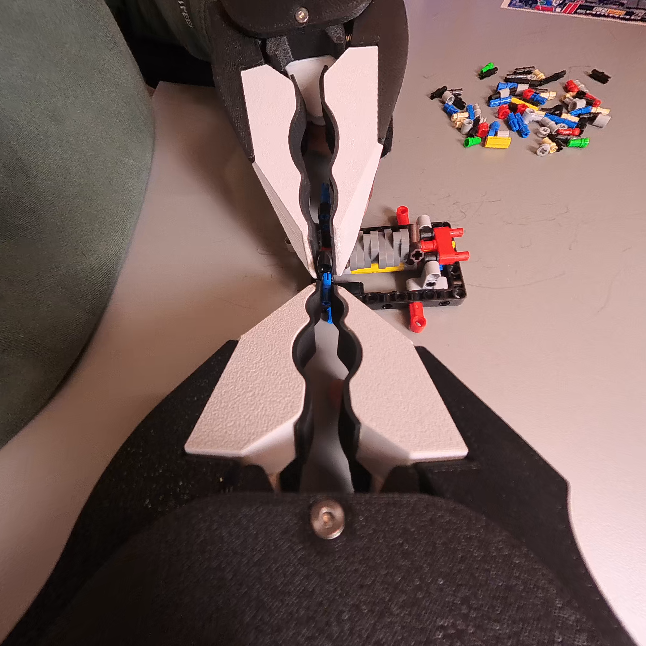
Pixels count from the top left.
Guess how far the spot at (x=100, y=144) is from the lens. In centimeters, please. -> The picture puts the spot at (x=100, y=144) at a depth of 19.8 cm.
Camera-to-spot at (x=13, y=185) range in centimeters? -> From the lens, the spot at (x=13, y=185) is about 15.3 cm away.
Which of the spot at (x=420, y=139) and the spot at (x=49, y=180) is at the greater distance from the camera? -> Comparing how far the spot at (x=420, y=139) and the spot at (x=49, y=180) are from the camera, the farther is the spot at (x=420, y=139).
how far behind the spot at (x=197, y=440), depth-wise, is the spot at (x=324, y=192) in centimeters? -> The spot at (x=324, y=192) is more remote from the camera than the spot at (x=197, y=440) by 10.6 cm.
